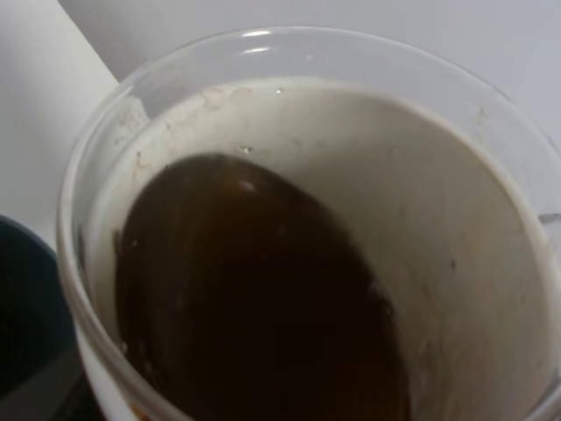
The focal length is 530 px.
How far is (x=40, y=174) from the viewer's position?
0.264 m

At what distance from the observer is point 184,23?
1.098ft

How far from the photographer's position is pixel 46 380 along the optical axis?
3.54 inches

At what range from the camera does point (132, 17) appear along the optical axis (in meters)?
0.325

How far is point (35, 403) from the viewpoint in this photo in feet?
0.280

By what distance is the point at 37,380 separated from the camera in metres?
0.088

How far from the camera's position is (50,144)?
0.891 ft

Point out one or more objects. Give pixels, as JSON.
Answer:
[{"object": "translucent cup", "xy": [456, 202]}]
